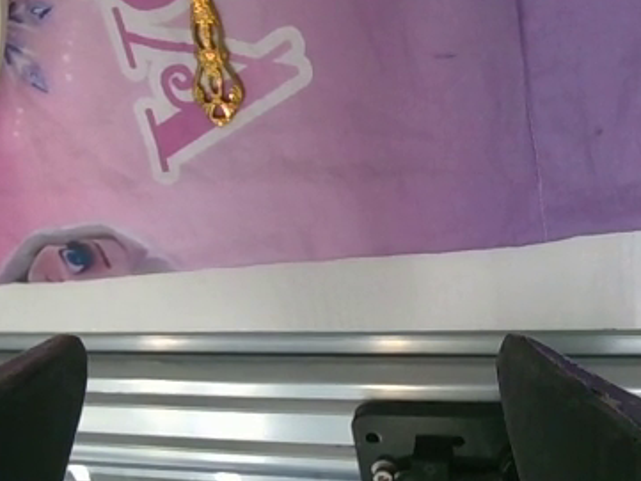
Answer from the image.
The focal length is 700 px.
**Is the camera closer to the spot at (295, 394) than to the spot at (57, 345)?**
Nope.

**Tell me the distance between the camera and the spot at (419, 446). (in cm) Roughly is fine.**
33 centimeters.

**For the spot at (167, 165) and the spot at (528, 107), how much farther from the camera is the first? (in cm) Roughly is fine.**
5 centimeters.

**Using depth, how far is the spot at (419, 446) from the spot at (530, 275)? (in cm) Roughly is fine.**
11 centimeters.

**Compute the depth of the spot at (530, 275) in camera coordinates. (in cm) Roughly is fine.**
28 centimeters.

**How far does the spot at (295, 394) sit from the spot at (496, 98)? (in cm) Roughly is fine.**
17 centimeters.

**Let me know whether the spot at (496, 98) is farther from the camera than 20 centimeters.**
Yep.

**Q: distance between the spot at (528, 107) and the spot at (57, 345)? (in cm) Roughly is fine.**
18 centimeters.

